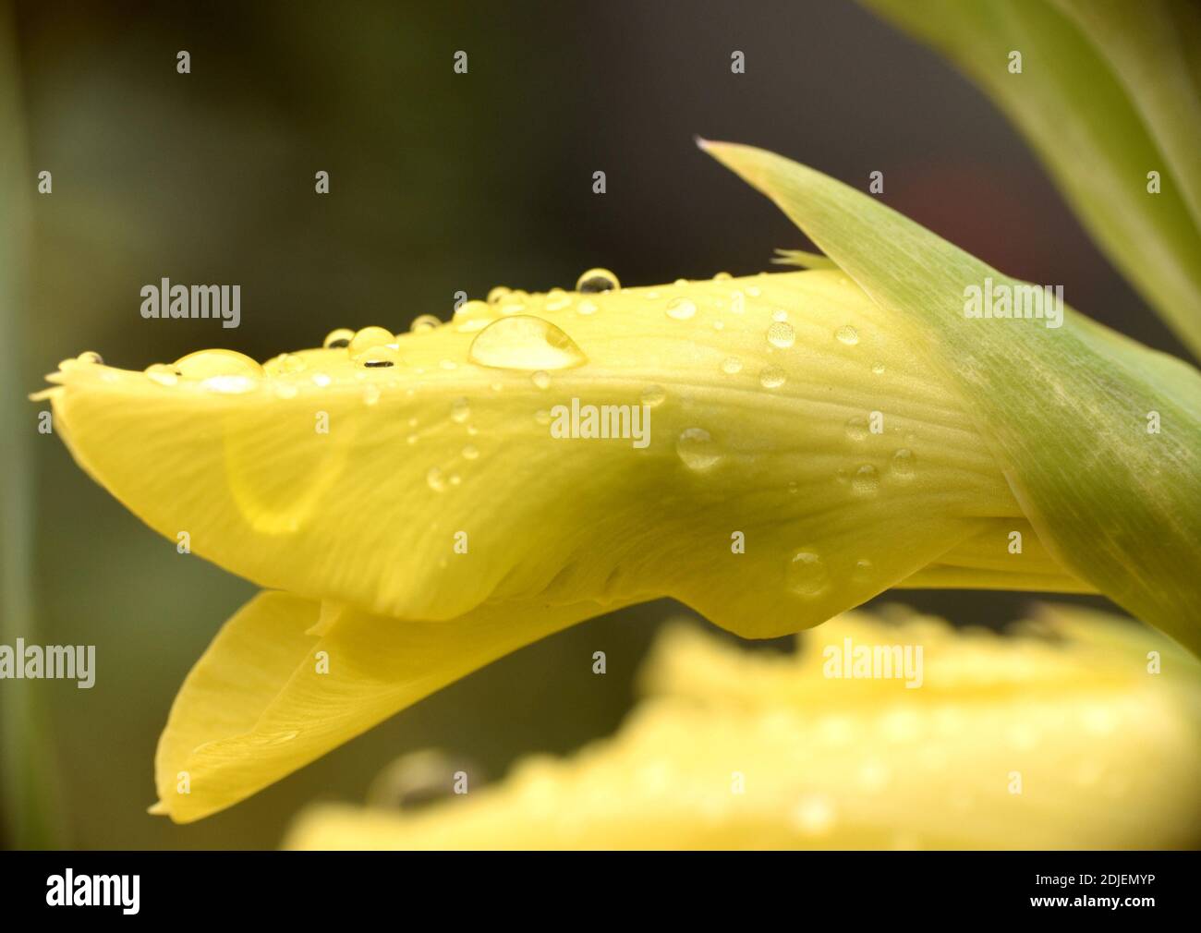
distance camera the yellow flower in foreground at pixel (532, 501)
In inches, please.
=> 3.7 in.
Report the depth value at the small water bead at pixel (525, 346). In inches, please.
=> 3.8 in.
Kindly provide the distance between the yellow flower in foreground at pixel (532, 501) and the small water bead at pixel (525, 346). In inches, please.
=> 0.3 in.
